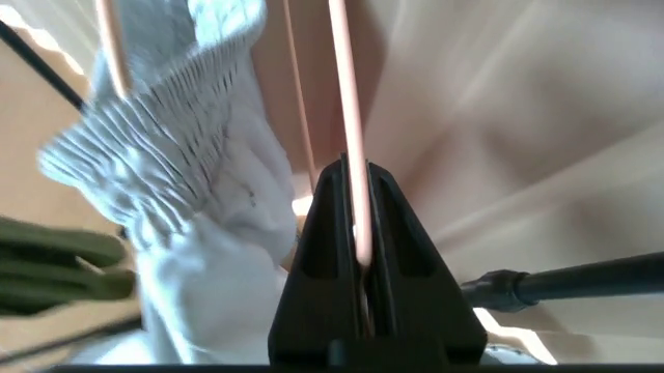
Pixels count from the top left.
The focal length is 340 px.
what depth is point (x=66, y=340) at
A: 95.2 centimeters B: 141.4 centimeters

A: 95.2 centimeters

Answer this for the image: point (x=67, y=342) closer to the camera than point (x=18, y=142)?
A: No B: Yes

B: Yes

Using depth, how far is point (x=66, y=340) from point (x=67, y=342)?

0.7 centimeters.

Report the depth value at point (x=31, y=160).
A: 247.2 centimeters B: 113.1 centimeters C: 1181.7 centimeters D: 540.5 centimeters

B: 113.1 centimeters

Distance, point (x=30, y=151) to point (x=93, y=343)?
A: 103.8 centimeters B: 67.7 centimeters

B: 67.7 centimeters

